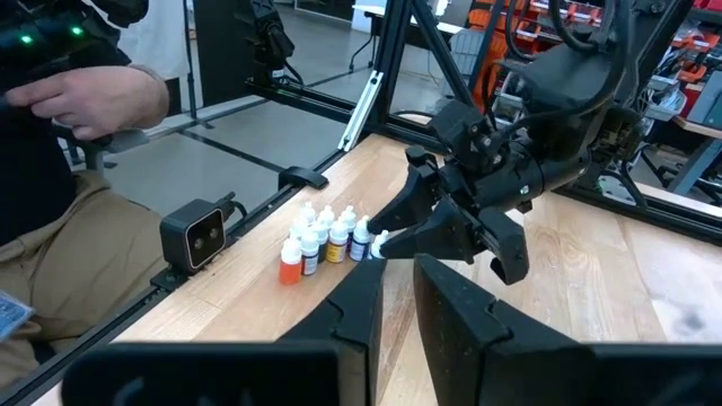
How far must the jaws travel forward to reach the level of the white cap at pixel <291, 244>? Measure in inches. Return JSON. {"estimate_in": 7.2}
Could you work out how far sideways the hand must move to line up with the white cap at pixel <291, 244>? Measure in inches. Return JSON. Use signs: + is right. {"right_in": -2.8}
